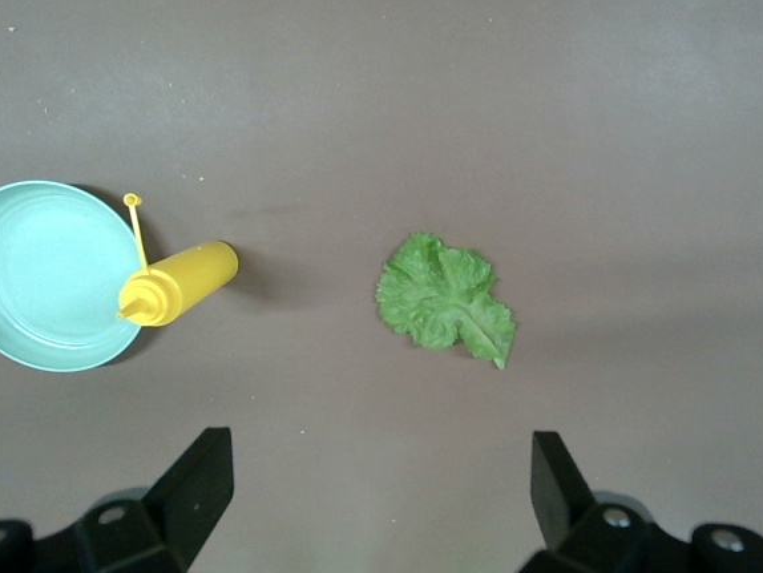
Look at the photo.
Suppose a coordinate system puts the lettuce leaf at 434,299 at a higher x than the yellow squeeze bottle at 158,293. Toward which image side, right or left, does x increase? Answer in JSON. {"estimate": "right"}
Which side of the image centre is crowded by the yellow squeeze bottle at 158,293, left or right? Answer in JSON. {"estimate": "left"}
